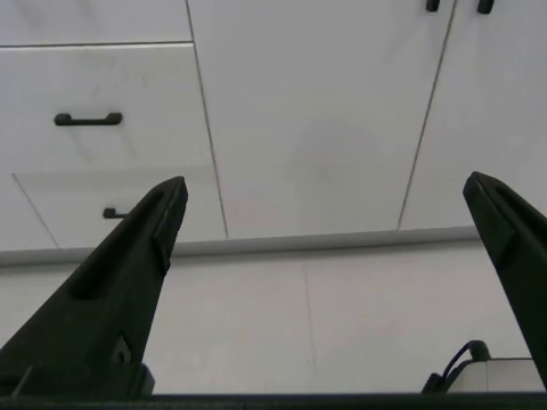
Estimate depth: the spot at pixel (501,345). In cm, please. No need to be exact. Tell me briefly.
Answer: Somewhere near 74cm.
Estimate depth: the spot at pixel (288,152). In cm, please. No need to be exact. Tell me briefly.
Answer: Somewhere near 70cm.
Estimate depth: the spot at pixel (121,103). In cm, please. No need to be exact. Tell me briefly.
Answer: Somewhere near 63cm.
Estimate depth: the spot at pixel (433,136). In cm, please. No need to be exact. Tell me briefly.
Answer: Somewhere near 68cm.
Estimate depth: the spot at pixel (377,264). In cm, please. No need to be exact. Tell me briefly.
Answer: Somewhere near 89cm.
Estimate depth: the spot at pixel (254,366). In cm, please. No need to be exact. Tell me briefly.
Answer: Somewhere near 74cm.
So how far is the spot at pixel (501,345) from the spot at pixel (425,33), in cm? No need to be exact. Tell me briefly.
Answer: 64cm
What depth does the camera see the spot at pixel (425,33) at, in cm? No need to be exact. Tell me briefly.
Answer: Roughly 57cm.
